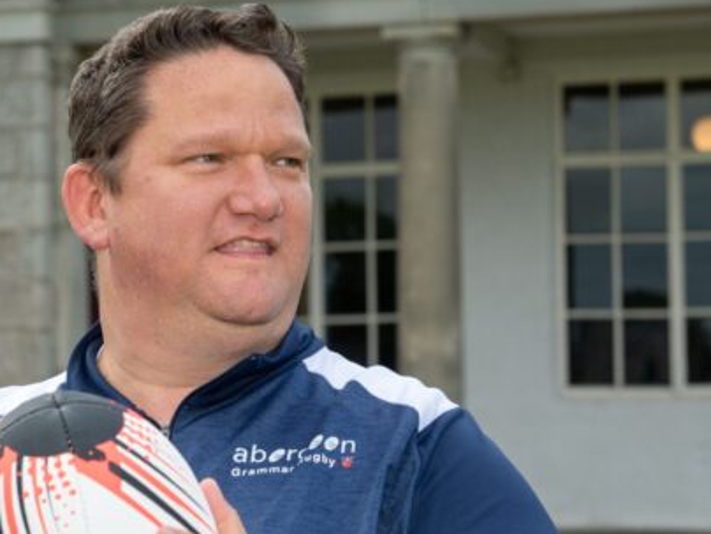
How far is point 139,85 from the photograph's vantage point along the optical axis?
227cm

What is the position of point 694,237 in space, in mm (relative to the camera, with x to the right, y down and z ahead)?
(2446, -216, 14360)

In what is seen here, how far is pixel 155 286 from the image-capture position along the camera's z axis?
2298mm

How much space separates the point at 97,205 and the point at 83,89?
0.14m

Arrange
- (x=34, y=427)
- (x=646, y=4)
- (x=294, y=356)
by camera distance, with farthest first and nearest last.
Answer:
(x=646, y=4) → (x=294, y=356) → (x=34, y=427)

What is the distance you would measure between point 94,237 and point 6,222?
433 inches

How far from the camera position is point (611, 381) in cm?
1461

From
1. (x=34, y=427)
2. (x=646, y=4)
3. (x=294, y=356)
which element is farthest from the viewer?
(x=646, y=4)

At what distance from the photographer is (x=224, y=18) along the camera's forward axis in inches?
88.1

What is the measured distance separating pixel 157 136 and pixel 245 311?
22cm

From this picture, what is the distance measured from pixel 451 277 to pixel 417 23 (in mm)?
1641

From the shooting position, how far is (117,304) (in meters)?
2.39

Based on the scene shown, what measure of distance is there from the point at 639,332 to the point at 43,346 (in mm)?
4371

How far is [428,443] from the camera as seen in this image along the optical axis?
87.2 inches

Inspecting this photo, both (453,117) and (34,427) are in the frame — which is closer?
(34,427)

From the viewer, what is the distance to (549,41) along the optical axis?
47.7 ft

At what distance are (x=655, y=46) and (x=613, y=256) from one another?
5.06 ft

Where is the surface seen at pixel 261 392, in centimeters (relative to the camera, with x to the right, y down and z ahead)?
(-11, 14, 230)

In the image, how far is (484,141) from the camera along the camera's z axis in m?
14.8

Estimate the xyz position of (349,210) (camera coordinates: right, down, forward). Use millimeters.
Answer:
(-46, -424, 15008)

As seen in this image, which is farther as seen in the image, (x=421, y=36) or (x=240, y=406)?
(x=421, y=36)

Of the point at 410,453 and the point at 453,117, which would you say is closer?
the point at 410,453

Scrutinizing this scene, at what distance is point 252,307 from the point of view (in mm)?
2264
